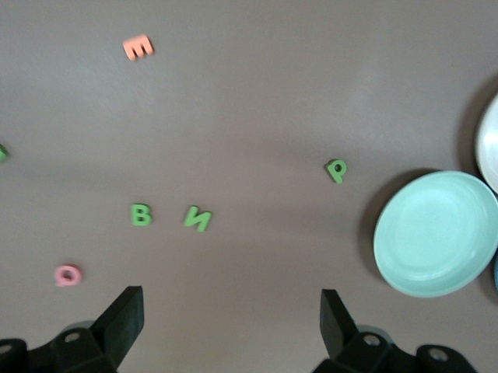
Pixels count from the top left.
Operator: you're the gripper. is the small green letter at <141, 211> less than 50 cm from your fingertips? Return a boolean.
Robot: True
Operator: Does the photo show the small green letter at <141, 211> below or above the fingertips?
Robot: Above
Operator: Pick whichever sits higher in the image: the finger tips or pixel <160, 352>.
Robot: The finger tips
